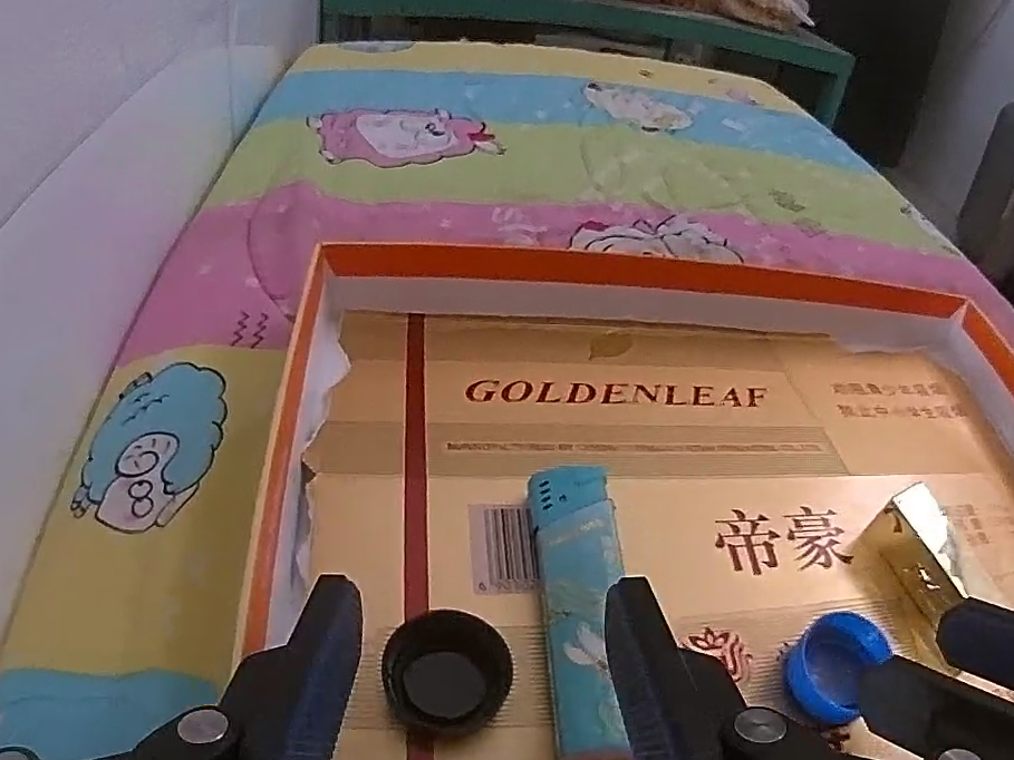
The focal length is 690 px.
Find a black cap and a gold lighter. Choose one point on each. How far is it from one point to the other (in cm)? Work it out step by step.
Black cap: at (446, 673), depth ≈ 15.3 cm
Gold lighter: at (926, 556), depth ≈ 17.9 cm
Offset in the image plane ≈ 14.6 cm
Depth offset = 17.9 - 15.3 = 2.6 cm
Straight-line distance = sqrt(offset in the image plane^2 + depth offset^2) = sqrt(14.6^2 + 2.6^2) = 14.8 cm
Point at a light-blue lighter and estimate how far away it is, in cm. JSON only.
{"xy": [580, 612], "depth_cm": 16.3}
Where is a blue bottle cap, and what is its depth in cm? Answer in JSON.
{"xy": [837, 668], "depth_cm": 16.3}
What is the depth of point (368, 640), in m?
0.16
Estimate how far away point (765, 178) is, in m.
0.42
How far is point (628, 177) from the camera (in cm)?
38.7
